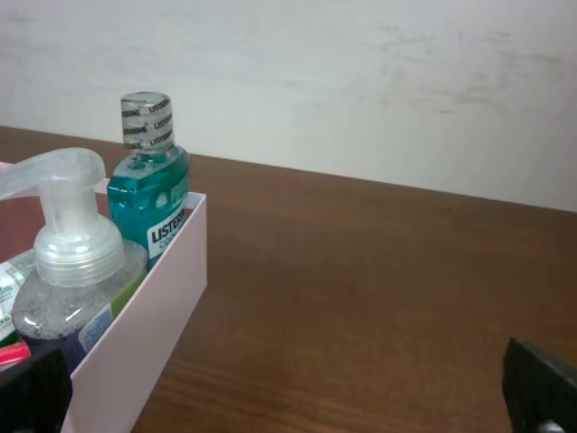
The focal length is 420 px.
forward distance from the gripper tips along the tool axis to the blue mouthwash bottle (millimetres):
177
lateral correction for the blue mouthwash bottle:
left
